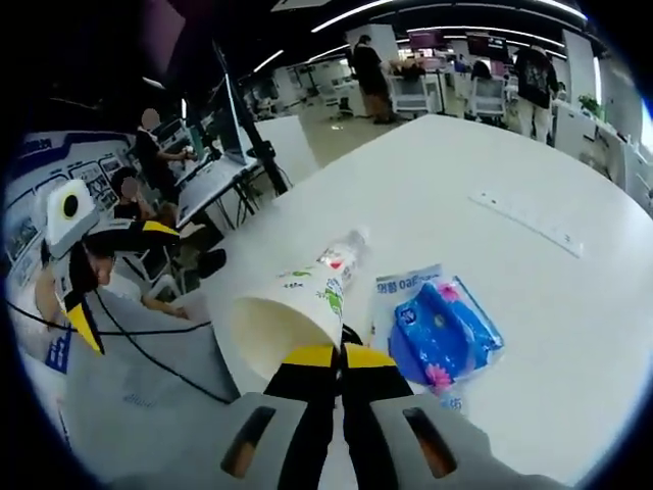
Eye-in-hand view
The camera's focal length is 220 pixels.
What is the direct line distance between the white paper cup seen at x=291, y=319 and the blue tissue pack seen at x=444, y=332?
about 0.209 metres
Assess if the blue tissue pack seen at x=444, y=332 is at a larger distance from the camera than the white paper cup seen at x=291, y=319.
yep
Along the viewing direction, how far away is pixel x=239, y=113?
about 0.511 metres
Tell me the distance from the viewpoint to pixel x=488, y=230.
about 0.333 metres
